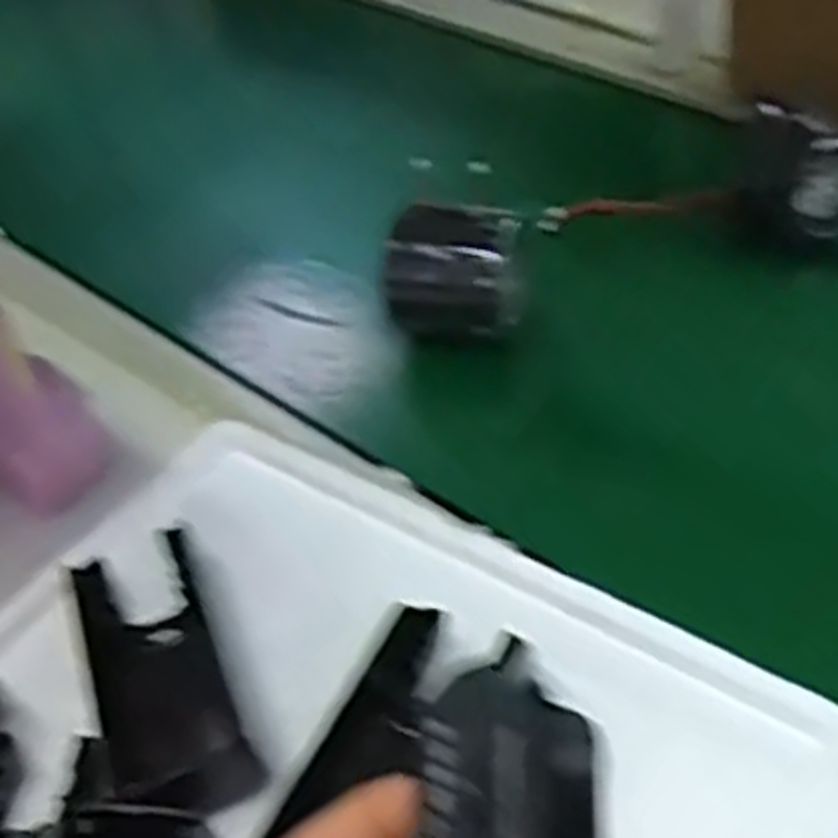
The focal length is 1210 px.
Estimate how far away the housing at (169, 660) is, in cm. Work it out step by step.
Endpoints: (96, 559), (184, 811)
Physical span: about 8.6 cm
Apparent span = sqrt((184 - 96)^2 + (811 - 559)^2) = 267 px
Distance from the camera = focal length * physical span / apparent span = 1210 * 8.6 / 267 = 39.0 cm
